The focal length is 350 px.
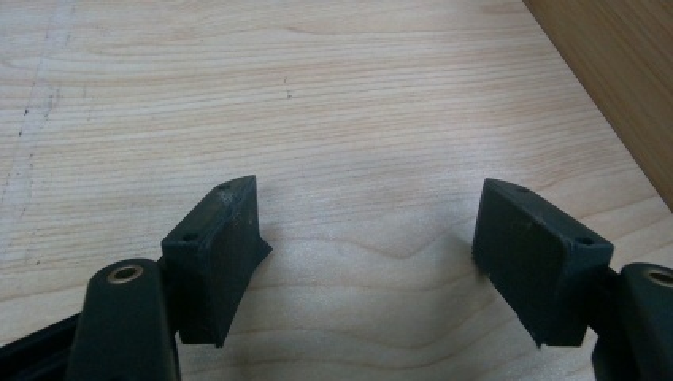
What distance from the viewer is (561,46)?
0.476 feet

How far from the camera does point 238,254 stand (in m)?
0.08

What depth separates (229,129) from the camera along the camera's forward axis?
12.7 cm

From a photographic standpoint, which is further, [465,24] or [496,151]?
[465,24]

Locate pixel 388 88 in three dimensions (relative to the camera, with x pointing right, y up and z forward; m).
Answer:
(0.020, 0.041, 0.136)

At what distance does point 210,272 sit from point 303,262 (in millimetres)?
42

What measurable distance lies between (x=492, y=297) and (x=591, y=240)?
4.3 cm

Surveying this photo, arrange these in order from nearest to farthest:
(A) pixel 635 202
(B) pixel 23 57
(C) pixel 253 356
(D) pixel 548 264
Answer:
(D) pixel 548 264
(C) pixel 253 356
(A) pixel 635 202
(B) pixel 23 57

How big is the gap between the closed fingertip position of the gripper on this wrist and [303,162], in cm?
2.8

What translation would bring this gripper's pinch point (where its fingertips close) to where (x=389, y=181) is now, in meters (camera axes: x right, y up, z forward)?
(0.008, 0.010, 0.003)

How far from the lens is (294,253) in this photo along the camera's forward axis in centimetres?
10.5

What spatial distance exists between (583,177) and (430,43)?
0.261 ft

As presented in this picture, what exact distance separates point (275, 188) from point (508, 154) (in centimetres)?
8.2

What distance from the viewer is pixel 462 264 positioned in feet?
0.34

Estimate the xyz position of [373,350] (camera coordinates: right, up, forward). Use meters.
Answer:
(0.010, -0.043, 0.092)

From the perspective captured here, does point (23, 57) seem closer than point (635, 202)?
No

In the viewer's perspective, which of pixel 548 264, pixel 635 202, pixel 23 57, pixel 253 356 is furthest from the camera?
pixel 23 57

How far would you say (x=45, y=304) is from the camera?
9.8 cm

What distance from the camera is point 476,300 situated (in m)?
0.10

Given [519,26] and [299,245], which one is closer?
[299,245]

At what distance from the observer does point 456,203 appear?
11.3 centimetres

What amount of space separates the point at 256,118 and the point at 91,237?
67 millimetres

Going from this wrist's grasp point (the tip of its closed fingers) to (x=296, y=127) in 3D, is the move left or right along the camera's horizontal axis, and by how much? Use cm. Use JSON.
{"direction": "left", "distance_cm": 2.5}

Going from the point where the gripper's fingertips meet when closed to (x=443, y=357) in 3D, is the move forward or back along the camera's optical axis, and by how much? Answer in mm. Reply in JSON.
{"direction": "back", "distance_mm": 22}

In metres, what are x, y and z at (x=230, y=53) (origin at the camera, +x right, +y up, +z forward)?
(-0.045, 0.058, 0.146)

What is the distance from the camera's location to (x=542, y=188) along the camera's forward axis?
0.12 m
